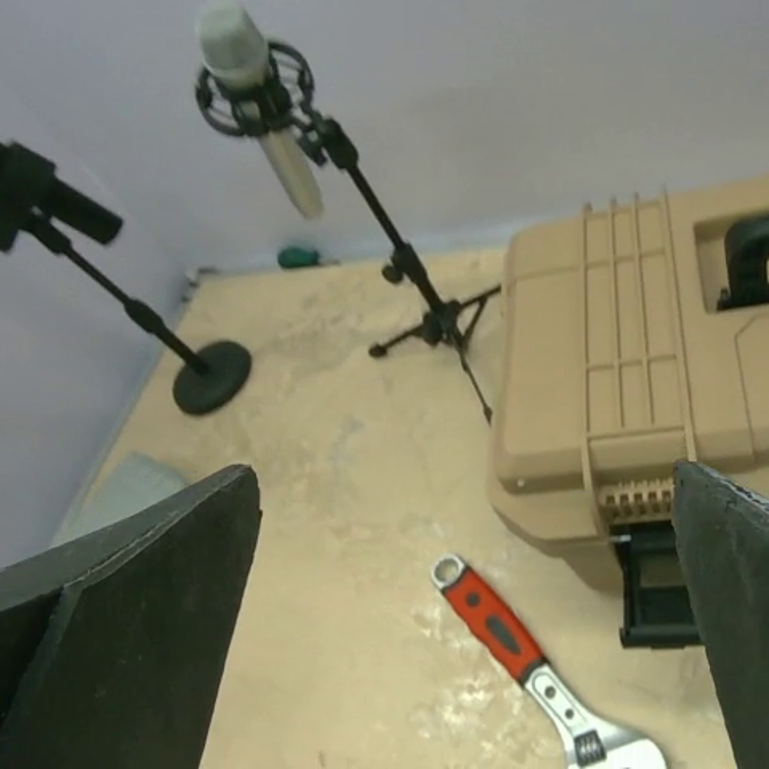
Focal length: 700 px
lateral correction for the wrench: right
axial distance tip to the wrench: 15.8 cm
